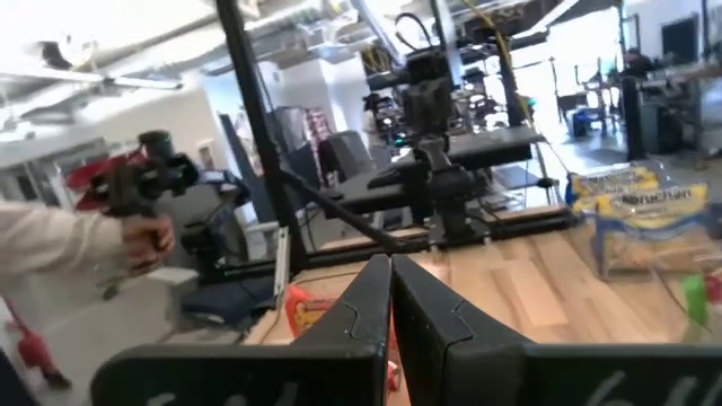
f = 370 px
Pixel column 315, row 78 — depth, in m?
5.04 m
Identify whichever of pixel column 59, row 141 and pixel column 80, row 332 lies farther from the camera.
pixel column 59, row 141
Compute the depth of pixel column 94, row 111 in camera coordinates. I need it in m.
4.70 m
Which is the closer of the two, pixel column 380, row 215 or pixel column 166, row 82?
pixel column 380, row 215
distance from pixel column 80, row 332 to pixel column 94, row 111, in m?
3.02 m
